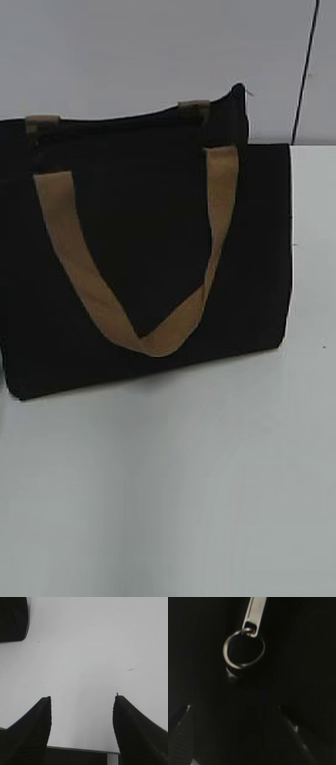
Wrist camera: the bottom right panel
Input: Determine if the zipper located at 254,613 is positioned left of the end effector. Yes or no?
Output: No
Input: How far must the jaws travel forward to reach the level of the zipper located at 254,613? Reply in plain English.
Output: The gripper's remaining advance to be level with the zipper located at 254,613 is 0.7in.
